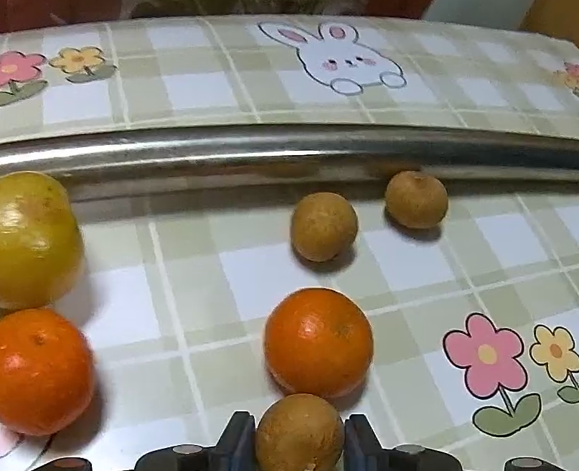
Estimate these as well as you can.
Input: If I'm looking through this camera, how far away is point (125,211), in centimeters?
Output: 20.9 cm
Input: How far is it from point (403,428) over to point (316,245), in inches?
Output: 3.0 in
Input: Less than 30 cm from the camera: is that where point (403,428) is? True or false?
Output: true
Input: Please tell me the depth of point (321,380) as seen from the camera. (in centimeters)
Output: 15.7 cm
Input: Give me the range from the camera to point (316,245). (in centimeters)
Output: 20.2 cm
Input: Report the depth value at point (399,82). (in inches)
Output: 13.1 in
